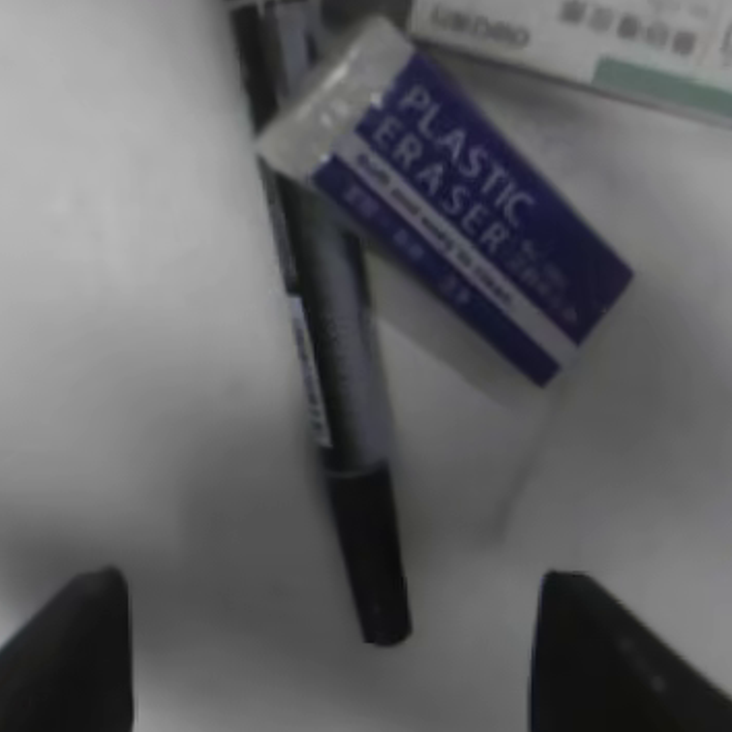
<question>If the arm is centered on the black pen near (315, 309) and needs to be centered on the blue-labelled eraser near (478, 230), does it move right or left in the camera view?</question>
<answer>Right.</answer>
<question>In Hebrew reading order, which of the black pen near (315, 309) or the blue-labelled eraser near (478, 230) would be read last?</question>
<answer>The black pen.</answer>
